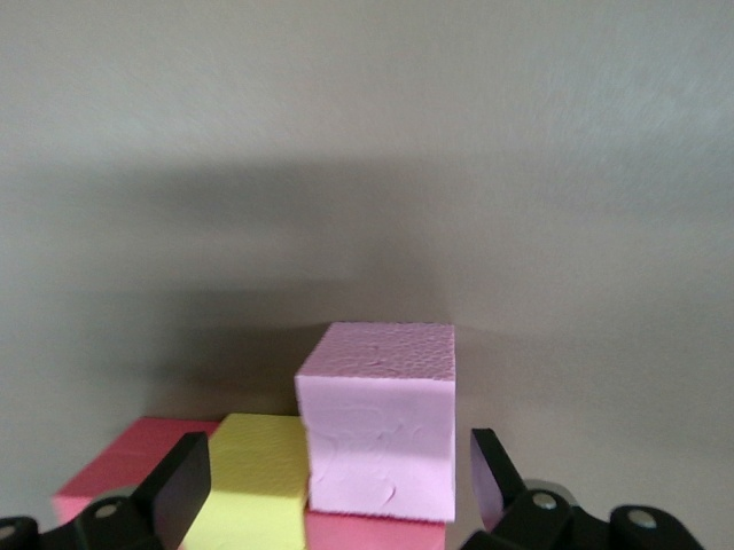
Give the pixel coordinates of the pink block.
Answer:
(379, 418)

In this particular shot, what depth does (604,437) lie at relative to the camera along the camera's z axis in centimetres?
21.0

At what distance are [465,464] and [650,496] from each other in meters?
0.090

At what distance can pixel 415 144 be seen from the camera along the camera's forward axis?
188mm

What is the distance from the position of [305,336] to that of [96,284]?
0.117 m

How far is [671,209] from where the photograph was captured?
0.178 metres

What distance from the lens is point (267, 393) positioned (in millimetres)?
235

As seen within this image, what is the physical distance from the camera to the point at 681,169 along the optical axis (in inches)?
6.85

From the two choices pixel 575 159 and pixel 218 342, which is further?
pixel 218 342

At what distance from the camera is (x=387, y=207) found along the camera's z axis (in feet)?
0.648

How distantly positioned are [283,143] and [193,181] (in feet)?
0.161

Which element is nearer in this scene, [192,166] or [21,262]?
[192,166]

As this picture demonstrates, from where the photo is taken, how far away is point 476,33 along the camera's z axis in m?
0.173

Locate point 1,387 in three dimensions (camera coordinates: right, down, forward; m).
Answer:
(-0.223, 0.067, 0.266)

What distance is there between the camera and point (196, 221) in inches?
8.45

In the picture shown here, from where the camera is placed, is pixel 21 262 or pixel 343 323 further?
pixel 21 262

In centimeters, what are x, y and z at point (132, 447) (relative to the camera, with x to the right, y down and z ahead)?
(-12.1, 8.7, 22.4)

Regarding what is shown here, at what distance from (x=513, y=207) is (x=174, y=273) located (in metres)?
0.166
